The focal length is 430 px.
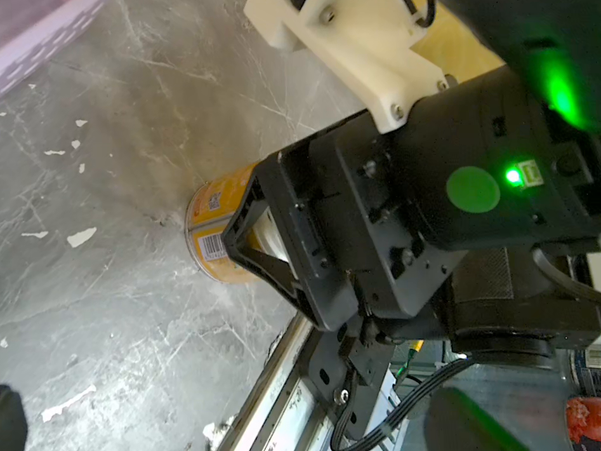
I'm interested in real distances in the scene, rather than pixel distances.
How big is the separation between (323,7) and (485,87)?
0.228 feet

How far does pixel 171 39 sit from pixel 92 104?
83 millimetres

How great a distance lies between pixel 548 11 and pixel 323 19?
122 mm

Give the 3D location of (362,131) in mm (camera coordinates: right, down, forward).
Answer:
(21, -32, 156)

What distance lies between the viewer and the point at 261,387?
0.941ft

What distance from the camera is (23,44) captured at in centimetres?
12.8

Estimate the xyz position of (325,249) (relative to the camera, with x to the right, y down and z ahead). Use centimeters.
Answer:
(0.8, 0.7, 16.5)

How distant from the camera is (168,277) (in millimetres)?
248

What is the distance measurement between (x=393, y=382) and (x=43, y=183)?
29.3cm

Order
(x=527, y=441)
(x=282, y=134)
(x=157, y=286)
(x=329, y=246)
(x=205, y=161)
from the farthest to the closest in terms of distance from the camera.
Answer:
(x=527, y=441) > (x=282, y=134) > (x=205, y=161) > (x=157, y=286) > (x=329, y=246)

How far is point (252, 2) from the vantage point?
0.183 meters

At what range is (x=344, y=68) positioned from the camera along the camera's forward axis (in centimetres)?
16.3

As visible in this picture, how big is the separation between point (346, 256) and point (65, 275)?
14.3cm

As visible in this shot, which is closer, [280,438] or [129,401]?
[129,401]

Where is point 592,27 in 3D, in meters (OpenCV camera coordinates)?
(0.041, -0.027, 0.067)

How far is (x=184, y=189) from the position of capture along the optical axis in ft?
0.874

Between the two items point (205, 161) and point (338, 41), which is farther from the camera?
point (205, 161)

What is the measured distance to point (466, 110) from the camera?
0.146 metres

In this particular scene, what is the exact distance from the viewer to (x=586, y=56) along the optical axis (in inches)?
2.89

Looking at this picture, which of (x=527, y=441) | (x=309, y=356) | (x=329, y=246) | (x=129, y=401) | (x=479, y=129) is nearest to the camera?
(x=479, y=129)

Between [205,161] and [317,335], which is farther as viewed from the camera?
[317,335]

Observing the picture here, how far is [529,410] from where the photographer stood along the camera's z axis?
0.627 m

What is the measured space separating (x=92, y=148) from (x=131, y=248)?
58 millimetres
